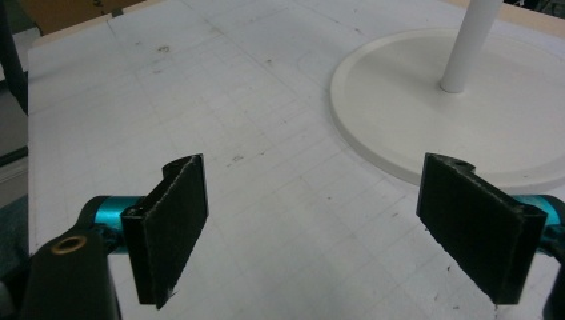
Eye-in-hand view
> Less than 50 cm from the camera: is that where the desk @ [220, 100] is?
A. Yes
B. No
A
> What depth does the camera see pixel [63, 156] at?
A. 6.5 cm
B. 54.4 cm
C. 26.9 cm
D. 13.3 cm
C
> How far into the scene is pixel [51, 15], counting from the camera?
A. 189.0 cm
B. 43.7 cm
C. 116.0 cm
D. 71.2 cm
C
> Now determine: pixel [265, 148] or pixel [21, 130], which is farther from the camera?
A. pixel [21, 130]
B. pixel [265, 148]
A
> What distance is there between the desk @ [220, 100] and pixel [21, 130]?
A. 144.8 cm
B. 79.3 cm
A
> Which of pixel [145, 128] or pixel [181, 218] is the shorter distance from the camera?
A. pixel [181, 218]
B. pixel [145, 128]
A
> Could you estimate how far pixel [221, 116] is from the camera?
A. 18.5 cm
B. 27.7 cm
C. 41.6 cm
B
